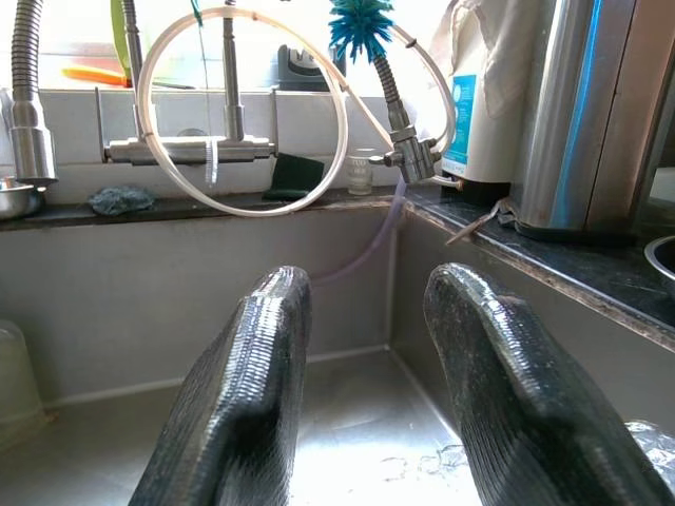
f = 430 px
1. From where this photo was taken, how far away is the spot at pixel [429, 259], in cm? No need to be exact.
48 cm.
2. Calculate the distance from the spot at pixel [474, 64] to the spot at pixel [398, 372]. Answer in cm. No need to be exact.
40 cm.
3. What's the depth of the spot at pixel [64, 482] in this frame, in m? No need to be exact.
0.41 m.
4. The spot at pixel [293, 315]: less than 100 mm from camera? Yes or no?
Yes.
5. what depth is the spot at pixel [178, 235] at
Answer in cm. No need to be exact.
48 cm.
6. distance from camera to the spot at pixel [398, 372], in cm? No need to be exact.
57 cm.
